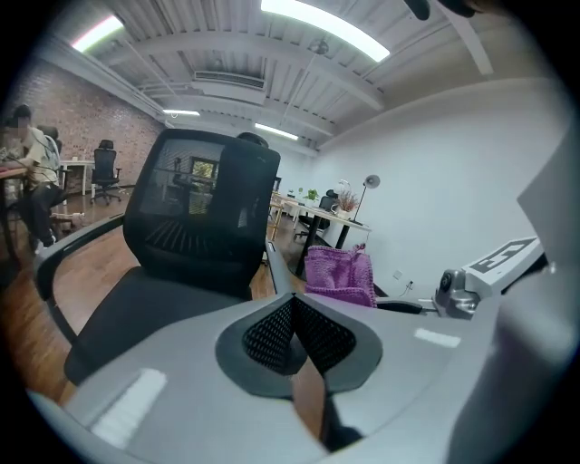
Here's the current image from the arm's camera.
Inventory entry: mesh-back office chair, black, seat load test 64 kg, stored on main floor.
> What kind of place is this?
An open-plan office
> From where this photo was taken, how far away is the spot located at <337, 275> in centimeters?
around 12.6 cm
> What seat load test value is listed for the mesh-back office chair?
64 kg
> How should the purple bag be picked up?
Grip it by its top edge or handles
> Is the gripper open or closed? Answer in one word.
Closed
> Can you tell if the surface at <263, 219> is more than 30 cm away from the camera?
yes
